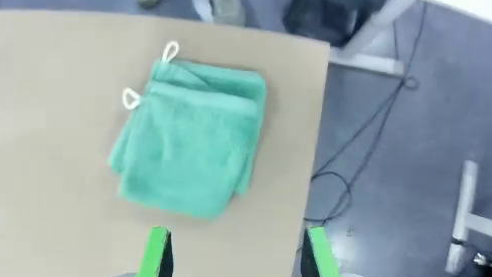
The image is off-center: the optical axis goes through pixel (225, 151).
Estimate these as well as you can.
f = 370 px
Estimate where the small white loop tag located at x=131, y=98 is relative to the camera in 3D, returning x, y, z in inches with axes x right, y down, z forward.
(-5.9, -3.2, 21.9)
